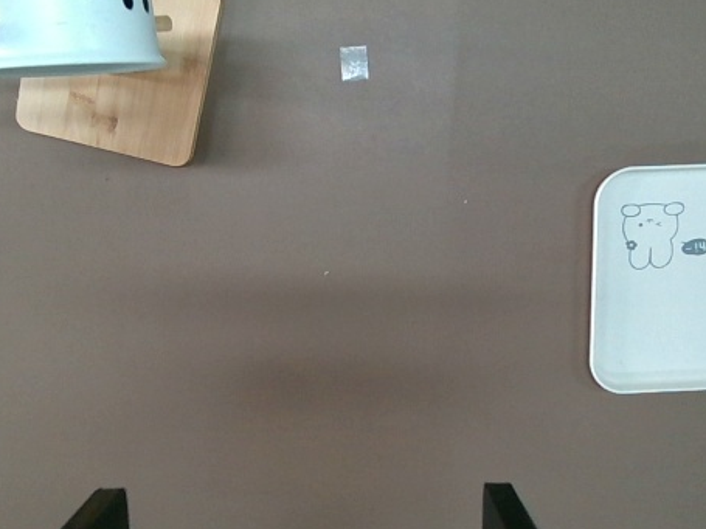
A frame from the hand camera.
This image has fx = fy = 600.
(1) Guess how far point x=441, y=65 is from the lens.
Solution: 54.2 cm, roughly.
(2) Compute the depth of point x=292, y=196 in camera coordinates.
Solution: I'd estimate 56.0 cm.
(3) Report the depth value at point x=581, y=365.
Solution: Point x=581, y=365 sits about 59.0 cm away.
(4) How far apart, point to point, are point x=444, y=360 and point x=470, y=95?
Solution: Estimated: 25.1 cm.
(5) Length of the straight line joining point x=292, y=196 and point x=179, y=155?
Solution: Just about 10.8 cm.
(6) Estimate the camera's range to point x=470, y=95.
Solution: Around 54.6 cm.
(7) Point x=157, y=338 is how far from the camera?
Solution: Approximately 58.2 cm.
